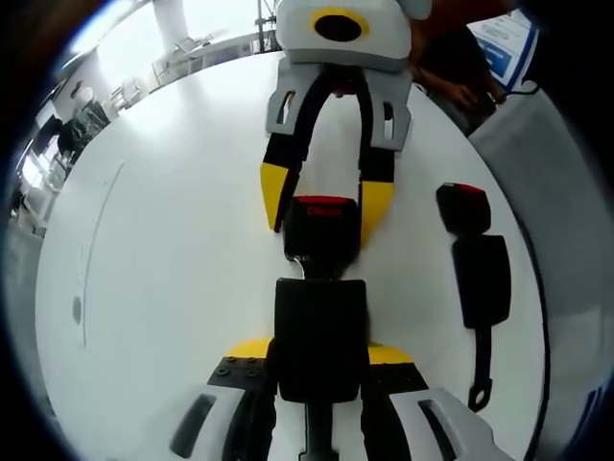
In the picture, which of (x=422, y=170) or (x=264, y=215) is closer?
(x=264, y=215)

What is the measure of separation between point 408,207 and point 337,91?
4.71 inches

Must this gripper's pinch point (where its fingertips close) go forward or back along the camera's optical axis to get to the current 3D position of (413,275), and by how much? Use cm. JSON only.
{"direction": "forward", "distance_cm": 2.4}

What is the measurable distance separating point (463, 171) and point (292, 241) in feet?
0.72

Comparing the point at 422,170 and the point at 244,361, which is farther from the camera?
the point at 422,170

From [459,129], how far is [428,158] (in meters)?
0.14

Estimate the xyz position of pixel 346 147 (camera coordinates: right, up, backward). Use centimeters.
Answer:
(3.1, 9.9, -18.8)

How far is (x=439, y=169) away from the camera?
183mm

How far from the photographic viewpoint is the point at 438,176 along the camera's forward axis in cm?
17.9

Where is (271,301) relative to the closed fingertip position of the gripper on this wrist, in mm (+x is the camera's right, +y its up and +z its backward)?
(-34, 20, -17)

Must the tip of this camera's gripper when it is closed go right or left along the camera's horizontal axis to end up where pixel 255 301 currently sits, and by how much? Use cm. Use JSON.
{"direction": "left", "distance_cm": 4.5}

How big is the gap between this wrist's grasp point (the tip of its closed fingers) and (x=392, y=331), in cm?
5.0

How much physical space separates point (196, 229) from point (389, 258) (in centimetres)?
15.9

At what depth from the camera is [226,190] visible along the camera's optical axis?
167 mm

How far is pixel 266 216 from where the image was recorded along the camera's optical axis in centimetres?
15.7

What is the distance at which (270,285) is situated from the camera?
13.7 cm

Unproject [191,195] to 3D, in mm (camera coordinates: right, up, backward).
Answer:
(-121, 48, -167)

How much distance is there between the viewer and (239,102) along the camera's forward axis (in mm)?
234

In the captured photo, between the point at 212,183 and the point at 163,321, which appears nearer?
the point at 163,321

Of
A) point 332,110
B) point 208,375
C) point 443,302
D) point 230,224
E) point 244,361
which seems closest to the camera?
point 244,361

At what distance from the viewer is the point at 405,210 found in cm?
16.0

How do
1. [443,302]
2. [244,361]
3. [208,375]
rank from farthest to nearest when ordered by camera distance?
[443,302]
[208,375]
[244,361]

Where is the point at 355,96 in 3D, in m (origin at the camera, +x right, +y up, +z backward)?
(0.057, 0.217, -0.236)

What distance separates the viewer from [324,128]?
0.20m

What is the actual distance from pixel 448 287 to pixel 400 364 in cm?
9.2

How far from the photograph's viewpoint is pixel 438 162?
18.7cm

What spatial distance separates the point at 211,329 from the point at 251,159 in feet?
0.51
